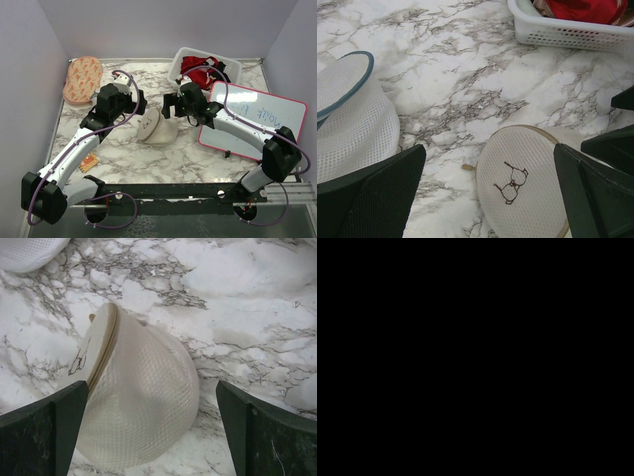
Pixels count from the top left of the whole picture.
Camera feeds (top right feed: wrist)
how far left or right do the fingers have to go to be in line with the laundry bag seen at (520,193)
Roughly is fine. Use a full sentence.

Laterally, the laundry bag seen at (520,193) lies away from the gripper tips by 3 centimetres to the right.

